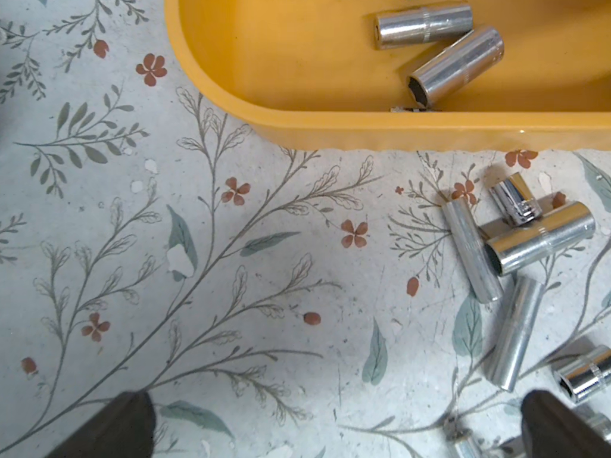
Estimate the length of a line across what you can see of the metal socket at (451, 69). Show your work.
Physical size ≈ 5.1 cm
Endpoints: (413, 96), (499, 36)
Apparent size = √((499 − 413)² + (96 − 36)²) = 105 px
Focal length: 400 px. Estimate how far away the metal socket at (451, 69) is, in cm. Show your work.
Distance from the camera = focal length × physical size / apparent size = 400 × 5.1 / 105 = 19.4 cm
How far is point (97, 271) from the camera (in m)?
0.194
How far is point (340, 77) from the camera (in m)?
0.210
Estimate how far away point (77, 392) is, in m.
0.182
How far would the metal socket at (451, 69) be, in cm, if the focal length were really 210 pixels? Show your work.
Distance from the camera = focal length × physical size / apparent size = 210 × 5.1 / 105 = 10.2 cm
